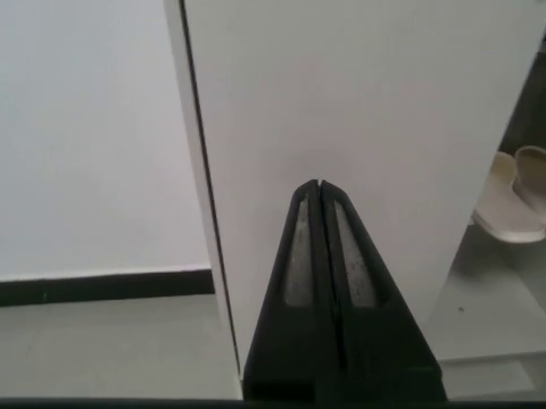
Along the camera's viewing axis, the spot at 416,275 is 12.9 in out.
Between the spot at 374,44 and the spot at 405,123, the lens is nearest to the spot at 374,44.
A straight line from the spot at 275,101 to the spot at 249,34 would be 1.5 in long.
The estimated distance from the spot at 127,114 to the spot at 416,275 is 14.8 in.
Comparing the spot at 275,101 and the spot at 510,140, the more distant object is the spot at 510,140.
Of the spot at 249,34 and the spot at 127,114, the more remote from the camera is the spot at 127,114.
